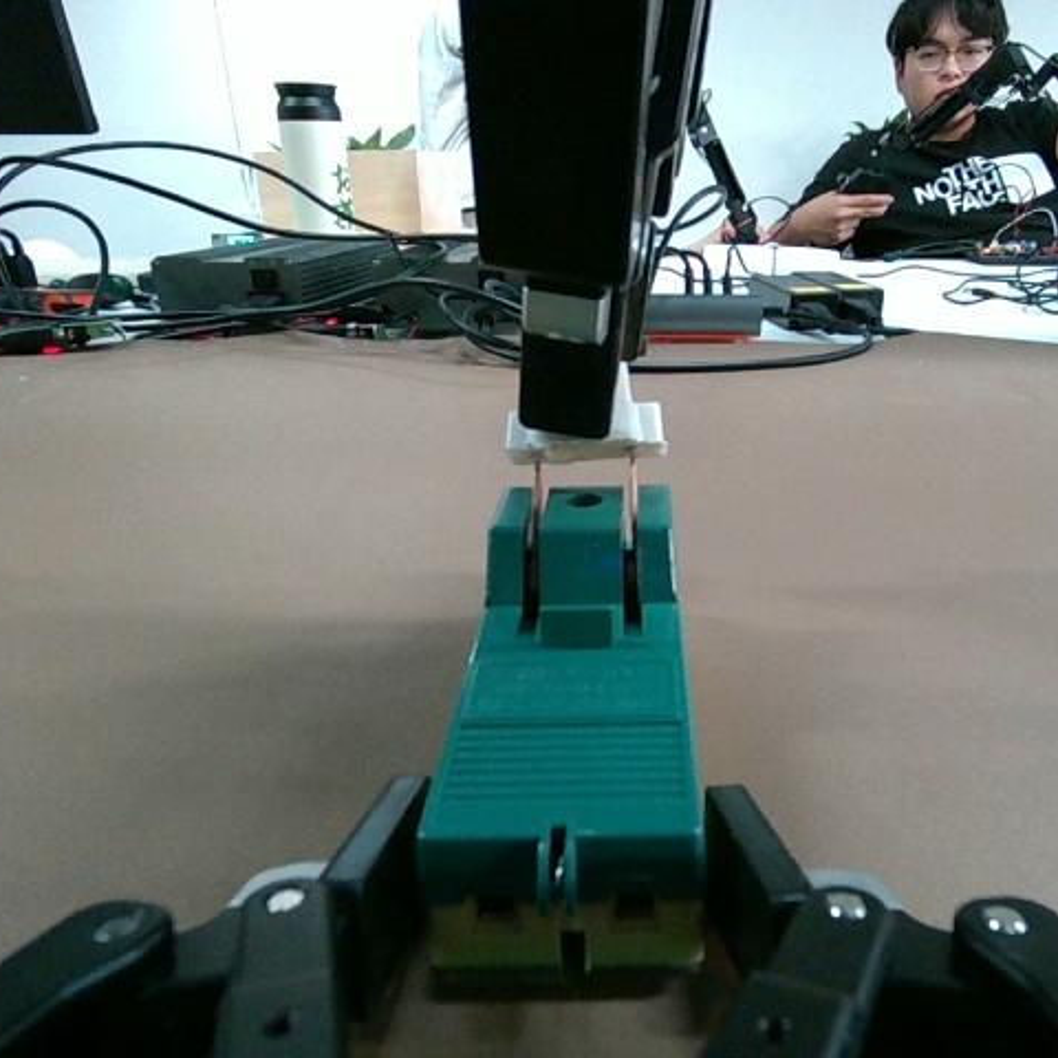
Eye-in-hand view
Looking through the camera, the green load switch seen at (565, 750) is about 0.142 metres away.
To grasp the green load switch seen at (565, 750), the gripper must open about 0.042 metres.
